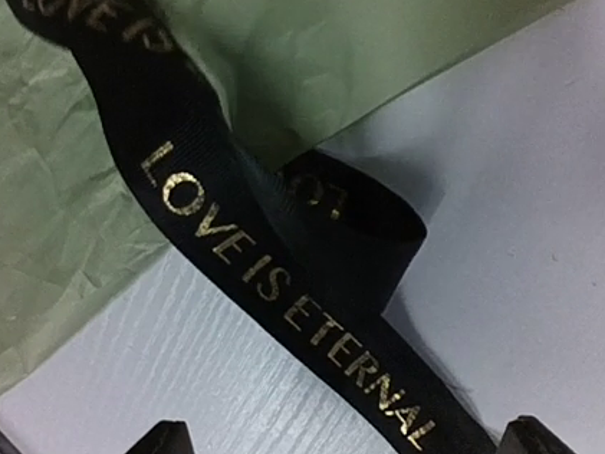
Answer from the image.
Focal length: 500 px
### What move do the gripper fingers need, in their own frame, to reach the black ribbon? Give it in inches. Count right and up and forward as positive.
-0.4, 1.1, 1.4

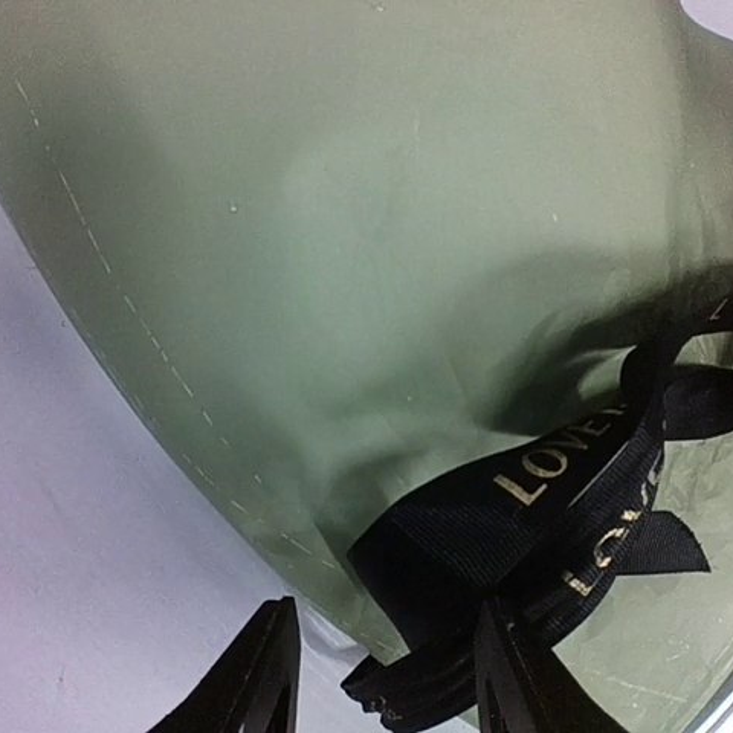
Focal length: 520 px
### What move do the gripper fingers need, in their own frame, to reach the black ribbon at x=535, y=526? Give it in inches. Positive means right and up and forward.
1.0, 0.7, 0.3

